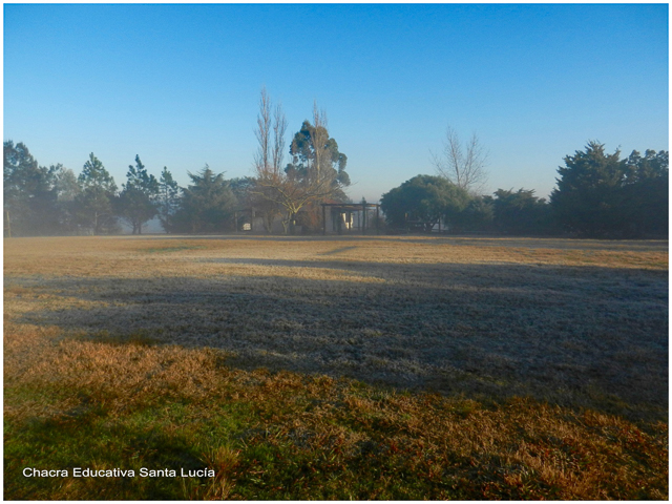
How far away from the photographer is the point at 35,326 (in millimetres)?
3789

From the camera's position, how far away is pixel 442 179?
99.2ft

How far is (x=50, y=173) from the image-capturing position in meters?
30.7

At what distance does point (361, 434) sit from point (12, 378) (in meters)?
2.27

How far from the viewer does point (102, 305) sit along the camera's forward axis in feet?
15.5

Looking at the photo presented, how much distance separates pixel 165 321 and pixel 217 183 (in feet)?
114

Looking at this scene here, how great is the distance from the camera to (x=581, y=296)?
16.7ft

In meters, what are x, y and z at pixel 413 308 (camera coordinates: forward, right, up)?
(4.48, 0.85, -0.62)

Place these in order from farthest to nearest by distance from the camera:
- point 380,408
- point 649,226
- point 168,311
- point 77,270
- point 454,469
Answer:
point 649,226 > point 77,270 > point 168,311 > point 380,408 > point 454,469

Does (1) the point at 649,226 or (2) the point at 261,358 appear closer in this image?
(2) the point at 261,358

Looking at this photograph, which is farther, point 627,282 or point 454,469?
point 627,282

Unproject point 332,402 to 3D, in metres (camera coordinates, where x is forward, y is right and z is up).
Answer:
(2.21, -0.02, -0.83)

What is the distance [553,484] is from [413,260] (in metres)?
7.96

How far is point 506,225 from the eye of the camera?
26391mm

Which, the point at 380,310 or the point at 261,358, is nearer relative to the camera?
the point at 261,358

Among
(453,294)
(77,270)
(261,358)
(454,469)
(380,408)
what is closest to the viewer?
(454,469)

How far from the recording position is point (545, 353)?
2.98 metres

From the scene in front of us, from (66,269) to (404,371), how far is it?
7.84 m

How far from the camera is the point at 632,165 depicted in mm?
21547

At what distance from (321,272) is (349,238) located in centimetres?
1400

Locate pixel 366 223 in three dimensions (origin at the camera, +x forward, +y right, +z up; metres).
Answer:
(31.33, 2.40, 2.24)

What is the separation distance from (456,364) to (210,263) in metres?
7.49

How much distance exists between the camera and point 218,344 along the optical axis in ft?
10.6
